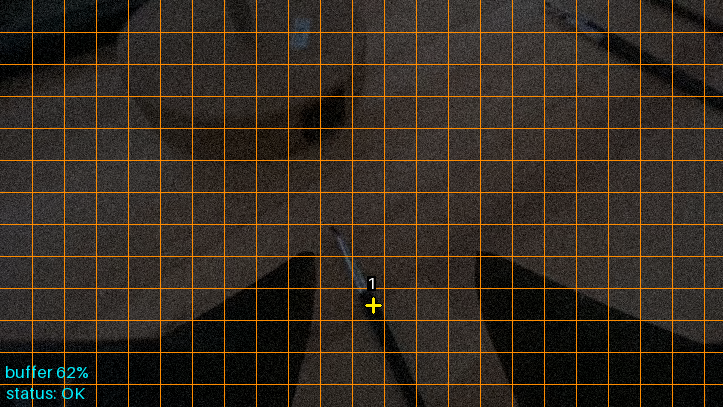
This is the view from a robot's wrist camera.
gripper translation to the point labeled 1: left: 0.6 cm; down: 3.7 cm; forward: 3.5 cm
